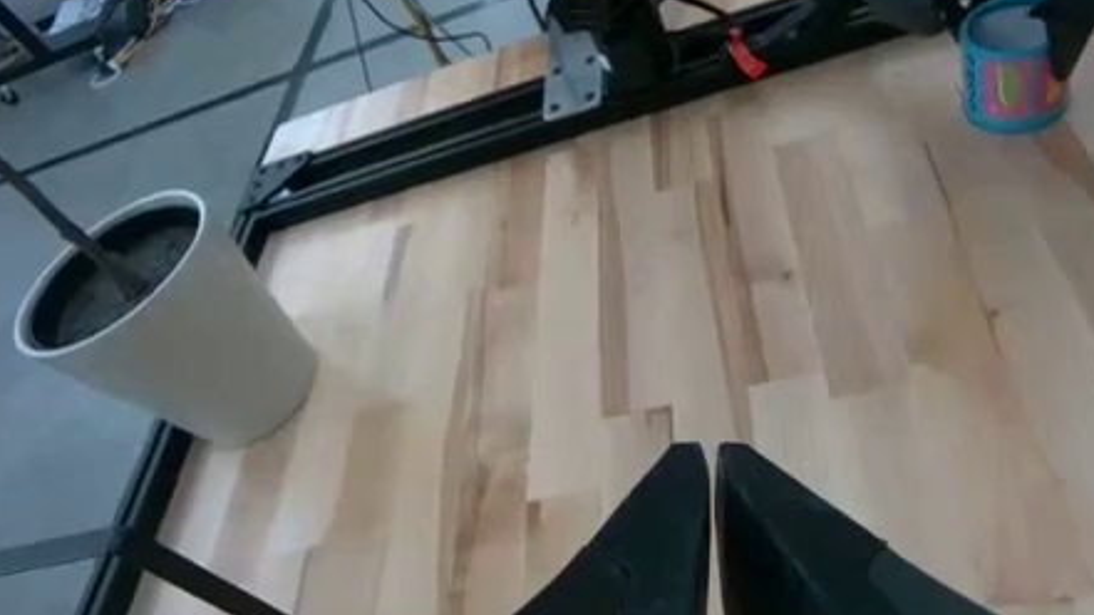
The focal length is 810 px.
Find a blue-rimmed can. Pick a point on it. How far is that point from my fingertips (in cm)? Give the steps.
Where the fingertips would meet: pixel (711, 477), depth ~ 11.0 cm
Blue-rimmed can: pixel (1013, 92), depth ~ 48.4 cm
Ahead = object depth - fingertip depth = 48.4 - 11.0 = 37.4 cm
Right of the fingertips ~ 21.8 cm
Down from the fingertips ~ -16.7 cm
Distance = sqrt(ahead**2 + right**2 + down**2) = sqrt(37.4**2 + 21.8**2 + (-16.7)**2) = 46.4 cm
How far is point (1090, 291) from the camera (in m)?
0.422
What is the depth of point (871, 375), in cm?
43.3
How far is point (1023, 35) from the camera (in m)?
0.474
